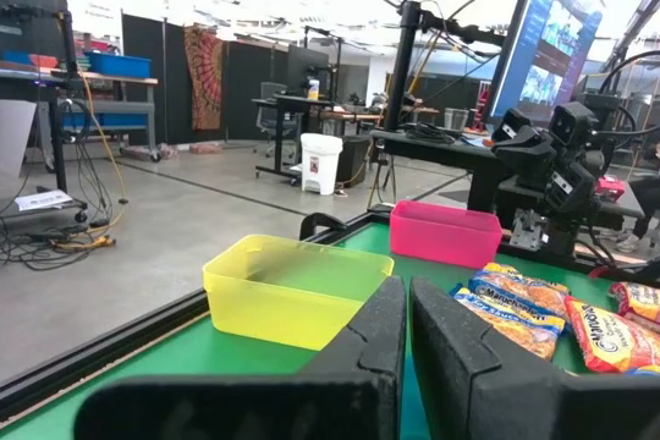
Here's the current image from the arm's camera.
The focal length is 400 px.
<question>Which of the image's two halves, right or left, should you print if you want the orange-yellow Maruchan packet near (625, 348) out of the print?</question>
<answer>Left</answer>
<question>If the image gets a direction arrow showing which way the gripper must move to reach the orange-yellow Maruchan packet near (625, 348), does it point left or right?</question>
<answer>Right</answer>
